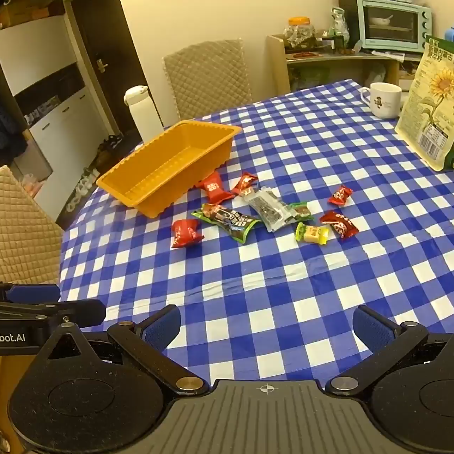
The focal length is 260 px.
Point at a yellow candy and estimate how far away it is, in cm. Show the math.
Position in the image: (311, 234)
Edge pixels: (295, 231), (329, 236)
Span in pixels = sqrt((329 - 295)^2 + (236 - 231)^2) = 34 px
Physical span: about 4.8 cm
Distance = focal length * physical span / span in pixels = 260 * 4.8 / 34 = 36.7 cm
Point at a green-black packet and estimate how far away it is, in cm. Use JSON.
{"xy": [228, 220], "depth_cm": 39.2}
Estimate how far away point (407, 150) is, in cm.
47.9
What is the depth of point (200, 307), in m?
0.32
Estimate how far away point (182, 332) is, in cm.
30.6
